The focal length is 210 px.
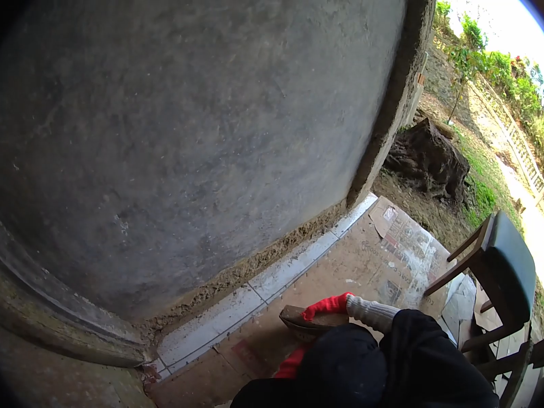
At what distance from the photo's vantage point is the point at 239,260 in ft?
1.998

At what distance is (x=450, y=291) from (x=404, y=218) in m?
0.457

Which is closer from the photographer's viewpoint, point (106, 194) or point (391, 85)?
point (106, 194)

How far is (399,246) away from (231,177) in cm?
81.9

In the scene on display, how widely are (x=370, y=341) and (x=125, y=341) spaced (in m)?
0.547

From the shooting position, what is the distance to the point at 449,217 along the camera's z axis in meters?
1.100

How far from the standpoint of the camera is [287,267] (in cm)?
71.0

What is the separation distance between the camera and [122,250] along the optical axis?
0.284m

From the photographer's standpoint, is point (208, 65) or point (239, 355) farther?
point (239, 355)

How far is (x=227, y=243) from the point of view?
1.661ft

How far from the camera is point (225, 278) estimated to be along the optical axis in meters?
0.594

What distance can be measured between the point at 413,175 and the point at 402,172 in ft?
0.286

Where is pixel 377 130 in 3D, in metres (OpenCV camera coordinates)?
(0.385, -0.271, 0.664)

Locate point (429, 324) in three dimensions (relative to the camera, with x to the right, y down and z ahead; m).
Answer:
(0.285, 0.216, 0.248)

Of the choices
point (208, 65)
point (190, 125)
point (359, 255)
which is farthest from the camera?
point (359, 255)

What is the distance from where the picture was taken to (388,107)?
1.905 ft

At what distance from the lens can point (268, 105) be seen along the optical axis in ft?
1.061

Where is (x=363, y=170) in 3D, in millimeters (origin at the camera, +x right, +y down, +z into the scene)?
(378, -139, 797)

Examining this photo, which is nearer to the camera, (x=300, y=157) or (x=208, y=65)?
(x=208, y=65)

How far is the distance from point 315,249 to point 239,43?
0.713 metres

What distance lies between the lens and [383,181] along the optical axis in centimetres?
120.7

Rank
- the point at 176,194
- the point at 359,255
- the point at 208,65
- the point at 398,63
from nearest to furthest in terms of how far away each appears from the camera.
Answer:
the point at 208,65 → the point at 176,194 → the point at 398,63 → the point at 359,255

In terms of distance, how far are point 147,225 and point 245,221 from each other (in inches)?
9.55
